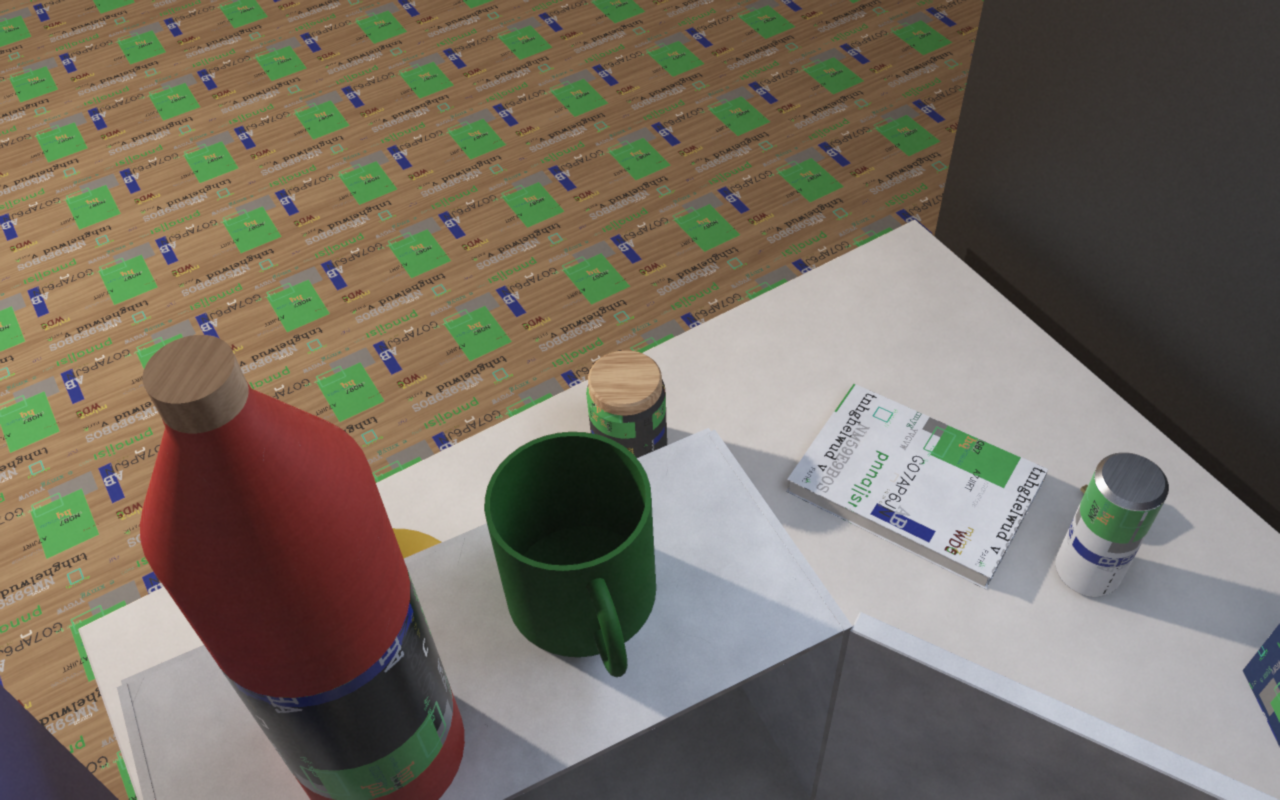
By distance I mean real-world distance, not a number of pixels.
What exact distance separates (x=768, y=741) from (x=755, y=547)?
259mm

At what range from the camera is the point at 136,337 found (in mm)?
2157

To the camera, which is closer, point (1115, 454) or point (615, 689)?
point (615, 689)

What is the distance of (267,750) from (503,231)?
1.75 m

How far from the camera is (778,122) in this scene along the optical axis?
2.48 meters

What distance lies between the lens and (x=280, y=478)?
0.41m

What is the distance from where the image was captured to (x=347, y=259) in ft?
7.43

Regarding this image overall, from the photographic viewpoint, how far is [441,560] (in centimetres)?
70.4

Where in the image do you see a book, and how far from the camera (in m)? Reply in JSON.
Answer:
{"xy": [918, 484], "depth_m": 1.020}

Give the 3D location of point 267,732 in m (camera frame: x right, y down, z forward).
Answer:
(-0.167, 0.149, 0.531)

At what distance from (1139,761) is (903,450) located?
45.5cm

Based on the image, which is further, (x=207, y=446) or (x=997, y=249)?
(x=997, y=249)

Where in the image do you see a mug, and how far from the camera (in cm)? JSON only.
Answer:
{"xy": [573, 524], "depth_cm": 70.9}

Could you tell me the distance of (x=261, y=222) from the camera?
92.21 inches

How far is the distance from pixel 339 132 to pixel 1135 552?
2.02 m

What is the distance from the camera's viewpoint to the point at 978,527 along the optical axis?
990 mm

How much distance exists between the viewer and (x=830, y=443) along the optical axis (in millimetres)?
1051

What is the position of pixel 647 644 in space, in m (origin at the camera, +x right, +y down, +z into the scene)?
(0.004, 0.137, 0.664)

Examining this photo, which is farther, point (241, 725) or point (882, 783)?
point (882, 783)
